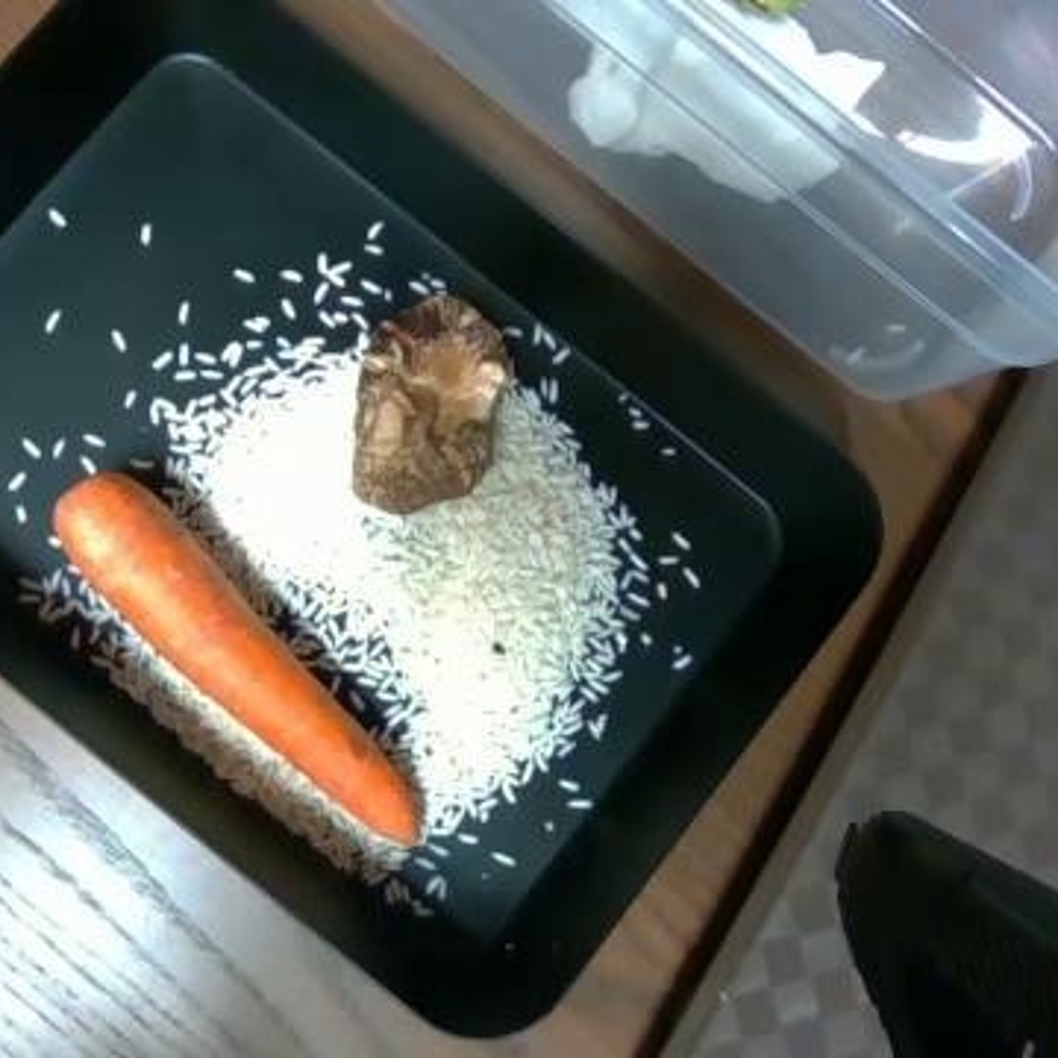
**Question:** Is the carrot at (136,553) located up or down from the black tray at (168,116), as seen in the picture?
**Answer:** Down.

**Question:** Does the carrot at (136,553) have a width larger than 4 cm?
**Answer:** No.

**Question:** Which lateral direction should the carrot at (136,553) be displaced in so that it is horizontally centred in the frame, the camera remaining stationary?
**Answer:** Right.

